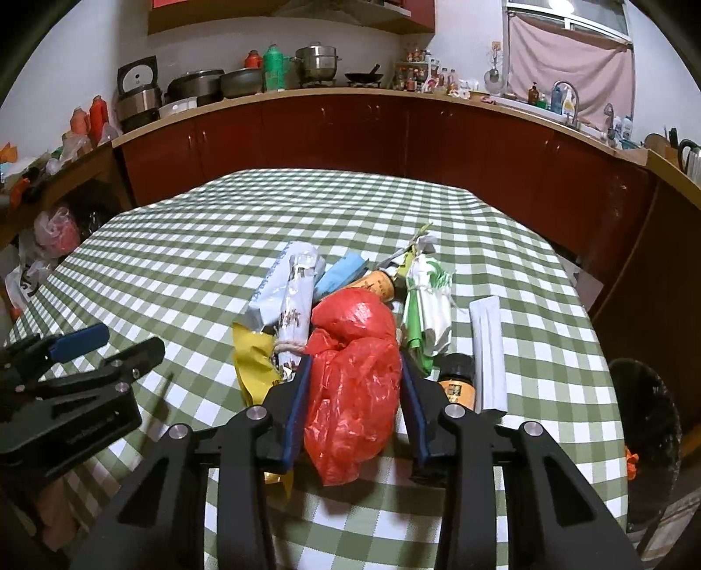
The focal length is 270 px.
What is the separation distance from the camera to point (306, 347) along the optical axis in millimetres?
128

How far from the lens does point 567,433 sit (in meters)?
0.11

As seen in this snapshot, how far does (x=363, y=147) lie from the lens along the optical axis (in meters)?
1.53

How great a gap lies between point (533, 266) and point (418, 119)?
1820 millimetres

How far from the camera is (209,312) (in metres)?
0.19

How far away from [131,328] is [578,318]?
39.4 cm

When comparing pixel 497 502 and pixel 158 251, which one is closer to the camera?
pixel 497 502

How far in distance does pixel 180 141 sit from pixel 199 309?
1.13 metres

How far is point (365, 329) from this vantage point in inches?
4.79

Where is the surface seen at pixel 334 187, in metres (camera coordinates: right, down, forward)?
(-0.034, -0.182, 0.425)

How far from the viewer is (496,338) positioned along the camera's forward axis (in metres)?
0.15

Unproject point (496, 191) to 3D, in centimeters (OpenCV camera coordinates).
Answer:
(90.1, -66.2, 144.9)

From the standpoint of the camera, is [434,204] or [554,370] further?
[434,204]

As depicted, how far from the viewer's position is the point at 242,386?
124 millimetres

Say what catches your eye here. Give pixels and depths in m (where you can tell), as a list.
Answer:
- black bin (644,421)
- rolled white wrapper (298,303): 0.154 m
- green checked tablecloth (175,272): 0.236 m
- crumpled red plastic bag (355,373): 0.099 m
- yellow wrapper (252,364): 0.123 m
- green-white packet (427,307): 0.154 m

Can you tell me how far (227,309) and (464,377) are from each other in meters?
0.17

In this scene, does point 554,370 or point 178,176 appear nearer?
point 554,370

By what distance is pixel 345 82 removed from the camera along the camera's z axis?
154.0 cm
